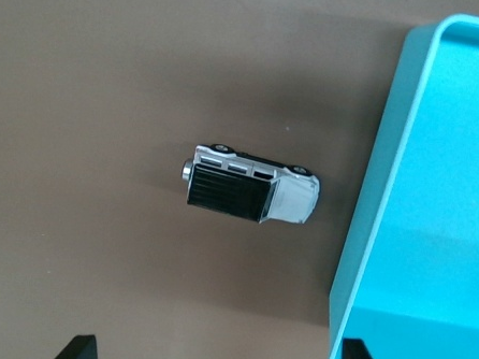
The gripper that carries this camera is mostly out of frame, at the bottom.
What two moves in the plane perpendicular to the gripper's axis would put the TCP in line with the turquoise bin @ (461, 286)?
Right: 9.7 in, down: 2.9 in
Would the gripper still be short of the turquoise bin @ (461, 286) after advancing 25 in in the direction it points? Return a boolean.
False
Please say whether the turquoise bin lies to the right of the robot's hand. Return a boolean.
True
